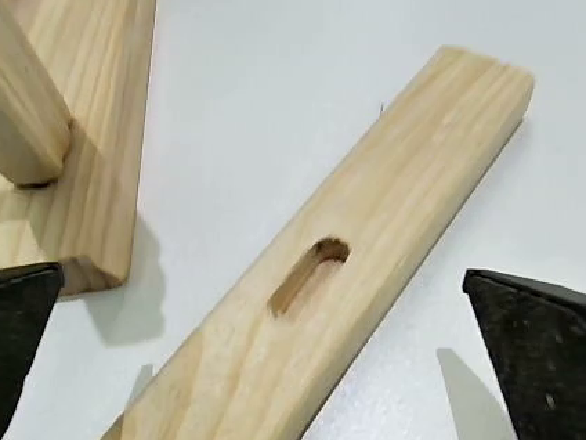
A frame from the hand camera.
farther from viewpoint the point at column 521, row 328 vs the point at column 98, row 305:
point at column 98, row 305
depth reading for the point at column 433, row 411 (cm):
11
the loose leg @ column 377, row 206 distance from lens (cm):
14
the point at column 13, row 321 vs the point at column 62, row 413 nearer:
point at column 13, row 321
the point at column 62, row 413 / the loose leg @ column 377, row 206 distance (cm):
12
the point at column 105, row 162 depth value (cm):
16
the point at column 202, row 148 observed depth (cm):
18
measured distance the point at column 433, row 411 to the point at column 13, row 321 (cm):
10
